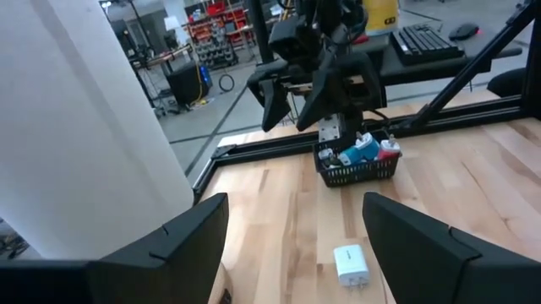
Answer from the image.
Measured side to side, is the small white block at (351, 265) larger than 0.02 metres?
Yes
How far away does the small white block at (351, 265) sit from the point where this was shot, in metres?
0.353 metres
